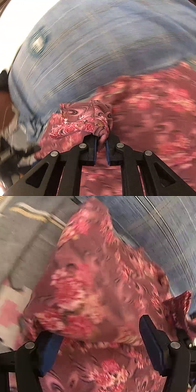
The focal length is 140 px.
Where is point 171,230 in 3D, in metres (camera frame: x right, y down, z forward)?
(0.164, -0.139, 0.257)

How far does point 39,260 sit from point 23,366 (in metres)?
0.099

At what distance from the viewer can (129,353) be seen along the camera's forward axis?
17.3 cm

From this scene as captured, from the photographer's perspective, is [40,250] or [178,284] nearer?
[40,250]

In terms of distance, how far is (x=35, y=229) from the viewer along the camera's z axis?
0.127m

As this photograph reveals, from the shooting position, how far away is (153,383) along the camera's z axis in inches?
7.67

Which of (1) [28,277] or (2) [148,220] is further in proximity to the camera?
(2) [148,220]

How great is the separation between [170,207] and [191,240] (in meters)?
0.110

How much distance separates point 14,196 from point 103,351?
214 mm

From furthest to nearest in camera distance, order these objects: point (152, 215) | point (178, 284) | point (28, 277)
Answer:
point (178, 284) > point (152, 215) > point (28, 277)

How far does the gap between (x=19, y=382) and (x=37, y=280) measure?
0.310 ft

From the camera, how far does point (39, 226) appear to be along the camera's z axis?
0.130 meters

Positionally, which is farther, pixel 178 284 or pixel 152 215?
pixel 178 284

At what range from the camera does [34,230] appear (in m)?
0.125

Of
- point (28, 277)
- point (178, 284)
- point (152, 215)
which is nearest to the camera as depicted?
point (28, 277)

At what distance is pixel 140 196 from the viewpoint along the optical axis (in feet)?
0.684

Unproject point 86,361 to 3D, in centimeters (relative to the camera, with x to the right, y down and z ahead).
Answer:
(-1.2, 6.8, 12.8)

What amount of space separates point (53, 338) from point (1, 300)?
5.6 cm

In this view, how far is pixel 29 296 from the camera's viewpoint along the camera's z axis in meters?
0.114

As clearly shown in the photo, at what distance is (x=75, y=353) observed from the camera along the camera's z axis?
0.408ft

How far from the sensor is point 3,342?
0.089m

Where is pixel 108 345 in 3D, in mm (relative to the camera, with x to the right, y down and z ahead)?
(12, 59, 154)

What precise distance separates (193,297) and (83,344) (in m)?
0.484
